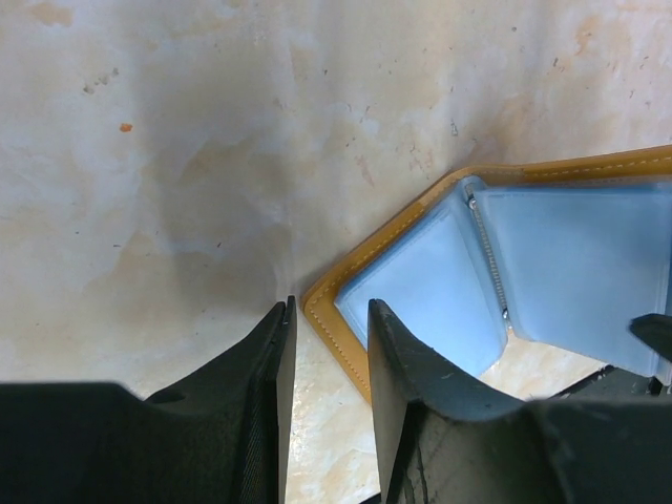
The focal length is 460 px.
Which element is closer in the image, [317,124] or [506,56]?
[317,124]

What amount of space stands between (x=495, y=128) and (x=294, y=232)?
89 millimetres

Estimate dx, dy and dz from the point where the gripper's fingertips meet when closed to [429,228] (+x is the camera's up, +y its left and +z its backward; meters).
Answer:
(0.028, -0.036, -0.017)

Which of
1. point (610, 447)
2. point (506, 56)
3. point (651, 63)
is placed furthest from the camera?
point (651, 63)

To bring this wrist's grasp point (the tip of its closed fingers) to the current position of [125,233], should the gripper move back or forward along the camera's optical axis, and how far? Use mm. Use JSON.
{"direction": "back", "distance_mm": 30}

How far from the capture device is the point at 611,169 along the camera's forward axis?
0.14 m

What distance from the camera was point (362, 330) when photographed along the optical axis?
169mm

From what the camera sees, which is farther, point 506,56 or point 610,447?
point 506,56

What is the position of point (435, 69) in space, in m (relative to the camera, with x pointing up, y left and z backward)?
(0.060, -0.033, -0.149)

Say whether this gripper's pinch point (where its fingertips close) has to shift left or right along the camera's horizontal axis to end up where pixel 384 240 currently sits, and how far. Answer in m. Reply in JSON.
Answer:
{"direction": "right", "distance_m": 0.019}

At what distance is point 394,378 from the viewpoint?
0.286 ft

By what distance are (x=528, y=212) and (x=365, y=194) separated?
0.06 meters

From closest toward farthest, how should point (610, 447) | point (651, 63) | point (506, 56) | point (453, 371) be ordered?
point (610, 447)
point (453, 371)
point (506, 56)
point (651, 63)

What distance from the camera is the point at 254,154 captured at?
129 mm

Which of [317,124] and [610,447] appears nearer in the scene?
[610,447]

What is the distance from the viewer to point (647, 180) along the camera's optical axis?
0.440ft

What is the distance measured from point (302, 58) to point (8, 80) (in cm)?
7.0

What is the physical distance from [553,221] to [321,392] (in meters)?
0.11

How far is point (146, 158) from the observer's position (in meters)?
0.12

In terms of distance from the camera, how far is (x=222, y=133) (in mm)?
122

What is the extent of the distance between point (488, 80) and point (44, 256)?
15.1cm

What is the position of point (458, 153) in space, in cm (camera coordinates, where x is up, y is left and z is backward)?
(3.6, -4.5, -16.9)

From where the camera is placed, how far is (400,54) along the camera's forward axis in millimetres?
140

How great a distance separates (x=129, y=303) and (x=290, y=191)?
5.7 centimetres

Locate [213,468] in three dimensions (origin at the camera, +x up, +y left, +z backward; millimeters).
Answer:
(-26, 15, -54)

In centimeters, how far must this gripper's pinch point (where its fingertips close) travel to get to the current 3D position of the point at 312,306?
1.0

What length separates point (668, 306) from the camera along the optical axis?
0.15m
